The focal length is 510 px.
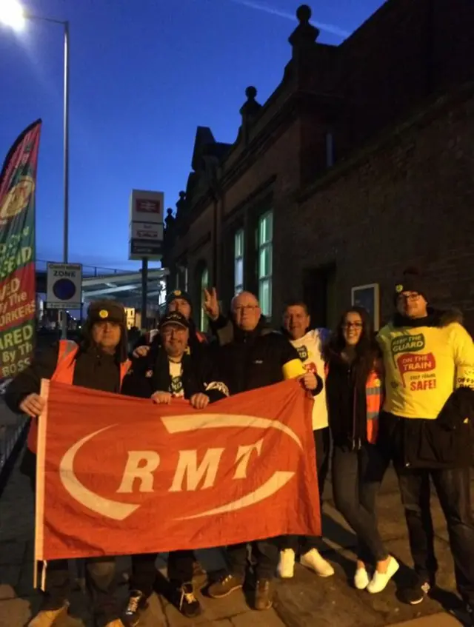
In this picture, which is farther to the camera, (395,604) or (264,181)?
(264,181)

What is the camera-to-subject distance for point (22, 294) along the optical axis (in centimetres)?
508

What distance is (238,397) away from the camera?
3336 mm

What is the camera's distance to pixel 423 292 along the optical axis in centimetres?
329

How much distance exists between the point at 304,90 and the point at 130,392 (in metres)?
8.76

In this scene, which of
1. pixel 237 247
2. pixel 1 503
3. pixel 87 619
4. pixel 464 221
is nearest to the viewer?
pixel 87 619

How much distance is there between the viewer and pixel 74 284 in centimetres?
980

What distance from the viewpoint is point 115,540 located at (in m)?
2.99

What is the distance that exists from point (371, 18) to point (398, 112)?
194cm

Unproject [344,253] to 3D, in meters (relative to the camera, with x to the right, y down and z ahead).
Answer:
(1.81, -1.01, 8.68)

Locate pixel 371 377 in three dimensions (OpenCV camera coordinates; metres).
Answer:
(0.90, 0.43, 3.43)

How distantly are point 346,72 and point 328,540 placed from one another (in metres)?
9.43

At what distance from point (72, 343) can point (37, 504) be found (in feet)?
3.09

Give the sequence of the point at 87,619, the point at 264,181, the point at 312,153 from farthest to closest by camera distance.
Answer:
the point at 264,181 > the point at 312,153 > the point at 87,619

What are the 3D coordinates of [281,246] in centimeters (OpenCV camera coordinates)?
(97, -144, 1113)

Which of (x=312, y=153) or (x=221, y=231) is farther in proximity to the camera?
(x=221, y=231)

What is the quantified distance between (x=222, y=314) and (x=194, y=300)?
18.1m

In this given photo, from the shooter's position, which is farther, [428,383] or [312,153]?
[312,153]

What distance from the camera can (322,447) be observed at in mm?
3678

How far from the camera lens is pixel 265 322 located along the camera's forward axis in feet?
12.0

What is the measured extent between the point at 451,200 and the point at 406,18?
21.0ft

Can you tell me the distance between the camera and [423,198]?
22.5 feet

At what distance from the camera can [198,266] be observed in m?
20.8
